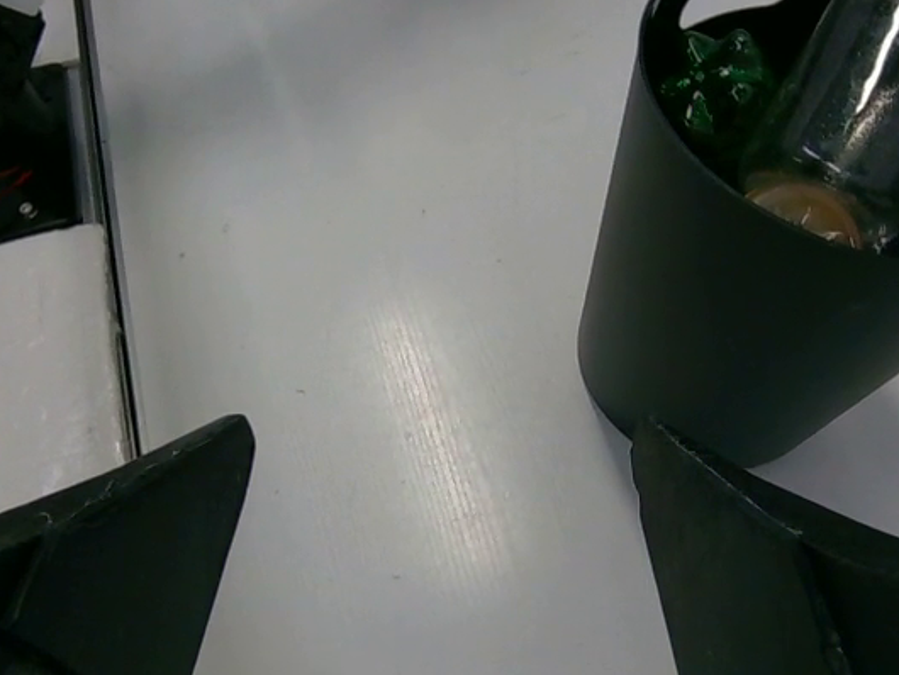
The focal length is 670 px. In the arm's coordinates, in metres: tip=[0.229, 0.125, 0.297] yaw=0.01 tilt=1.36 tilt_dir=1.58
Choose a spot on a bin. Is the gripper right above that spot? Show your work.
Bin: pixel (721, 355)
Where the gripper would land: (452, 602)
Offset right in the image ≈ 0.126 m
Offset up in the image ≈ 0.090 m
Image right, in the arm's axes = (cos(yaw), sin(yaw)) = (cos(0.01), sin(0.01)) = (1.000, 0.010)
Image up, in the arm's axes = (-sin(yaw), cos(yaw)) = (-0.010, 1.000)
Move = offset right × image right + offset up × image up = 0.126 × (1.000, 0.010) + 0.090 × (-0.010, 1.000) = (0.125, 0.091) m
Goal = tip + move = (0.229, 0.125) + (0.125, 0.091) = (0.354, 0.216) m
Length of the move = √(0.125² + 0.091²) = 0.155 m
Lined up (within 0.02 m)? 0.155 ≥ 0.02, so no
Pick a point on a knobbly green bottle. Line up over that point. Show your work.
Knobbly green bottle: pixel (704, 83)
Where the gripper would land: (452, 602)
Offset right in the image ≈ 0.120 m
Offset up in the image ≈ 0.207 m
Image right, in the arm's axes = (cos(yaw), sin(yaw)) = (cos(0.01), sin(0.01)) = (1.000, 0.010)
Image up, in the arm's axes = (-sin(yaw), cos(yaw)) = (-0.010, 1.000)
Move = offset right × image right + offset up × image up = 0.120 × (1.000, 0.010) + 0.207 × (-0.010, 1.000) = (0.118, 0.208) m
Goal = tip + move = (0.229, 0.125) + (0.118, 0.208) = (0.347, 0.333) m
Length of the move = √(0.118² + 0.208²) = 0.239 m
Already lined up (within 0.02 m)? 0.239 ≥ 0.02, so no
